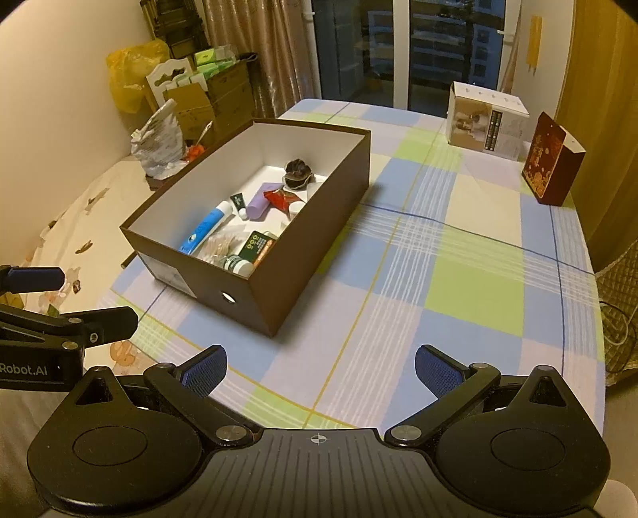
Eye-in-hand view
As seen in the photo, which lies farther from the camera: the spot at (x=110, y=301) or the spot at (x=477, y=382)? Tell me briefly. The spot at (x=110, y=301) is deeper.
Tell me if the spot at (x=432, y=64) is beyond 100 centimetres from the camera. yes
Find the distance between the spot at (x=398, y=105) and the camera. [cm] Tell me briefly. The spot at (x=398, y=105) sits about 144.1 centimetres away.
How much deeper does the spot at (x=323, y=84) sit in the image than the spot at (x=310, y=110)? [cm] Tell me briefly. Around 93.9 centimetres, I think.
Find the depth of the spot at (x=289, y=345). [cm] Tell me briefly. I'd say 32.4 centimetres.
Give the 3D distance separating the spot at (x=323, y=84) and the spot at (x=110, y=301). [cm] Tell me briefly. It comes to 184.4 centimetres.
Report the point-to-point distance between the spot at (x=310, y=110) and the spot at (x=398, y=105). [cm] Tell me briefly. Roughly 102.5 centimetres in a straight line.
